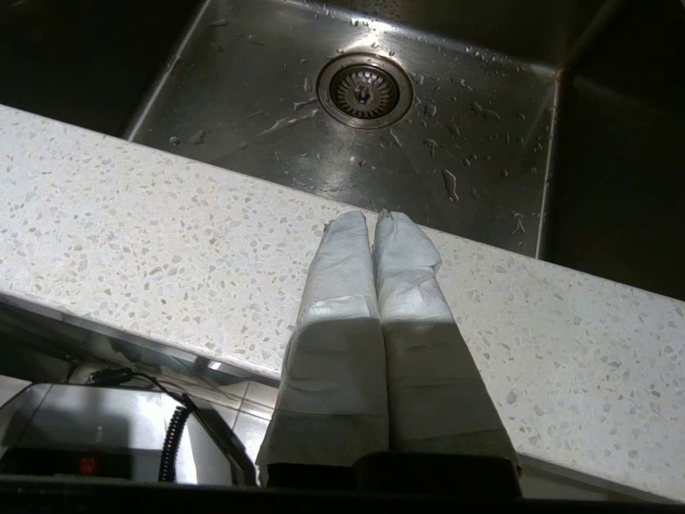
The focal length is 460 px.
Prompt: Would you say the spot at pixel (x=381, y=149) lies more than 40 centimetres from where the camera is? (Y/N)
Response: Y

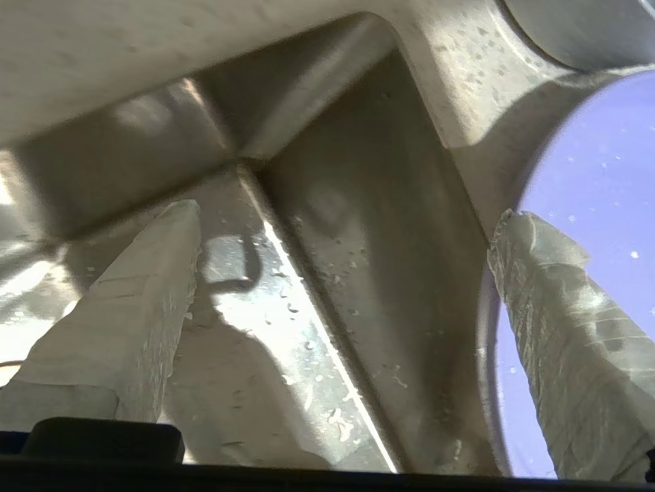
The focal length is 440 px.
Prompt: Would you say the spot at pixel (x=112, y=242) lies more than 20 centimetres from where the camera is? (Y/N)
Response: Y

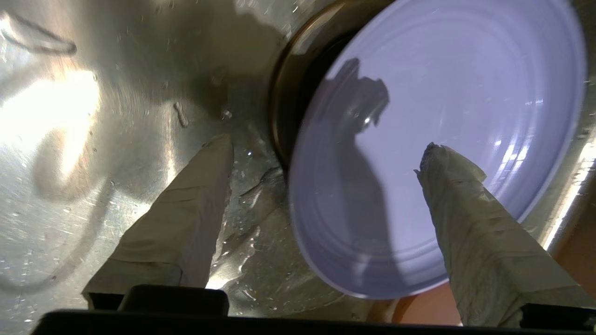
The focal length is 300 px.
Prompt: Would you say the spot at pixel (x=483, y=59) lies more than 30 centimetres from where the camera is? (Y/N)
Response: N

